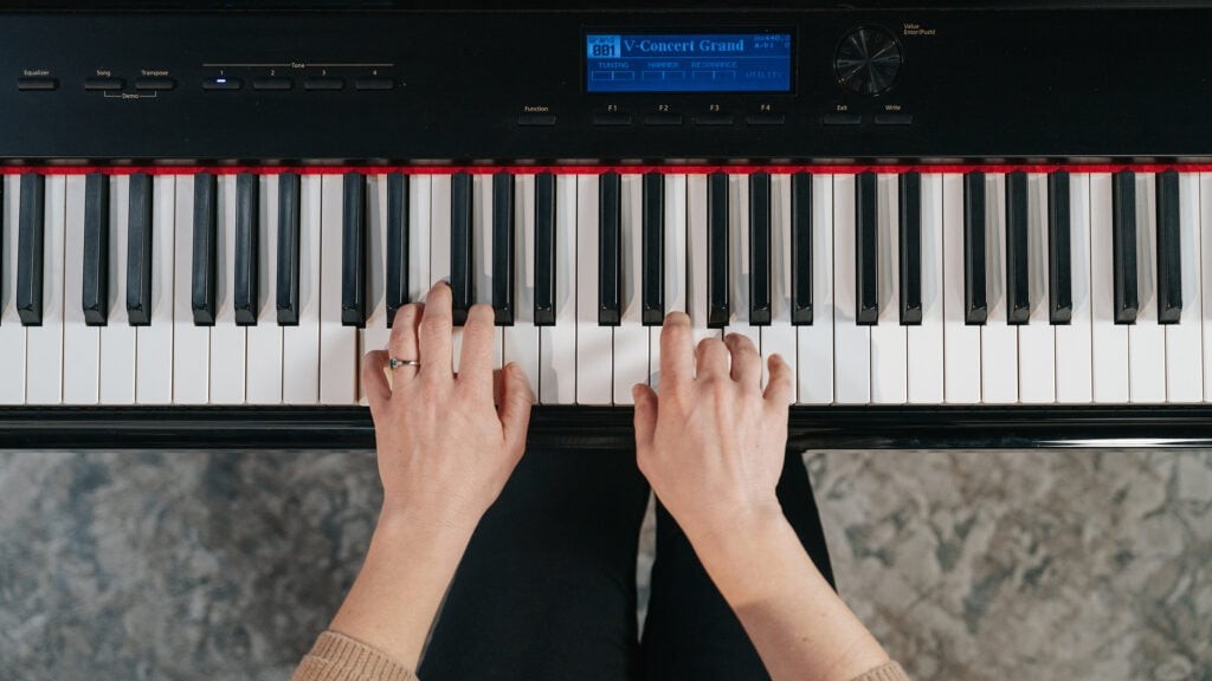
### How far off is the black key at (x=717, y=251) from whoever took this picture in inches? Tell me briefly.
The depth is 28.2 inches.

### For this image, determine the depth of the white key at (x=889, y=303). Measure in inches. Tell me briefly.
Depth: 28.5 inches.

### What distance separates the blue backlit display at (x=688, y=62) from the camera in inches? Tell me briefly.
27.9 inches from the camera.

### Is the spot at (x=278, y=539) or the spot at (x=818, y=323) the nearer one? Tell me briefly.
The spot at (x=818, y=323) is nearer the lens.

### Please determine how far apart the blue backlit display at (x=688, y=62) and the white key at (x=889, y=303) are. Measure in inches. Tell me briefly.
I get 7.9 inches.

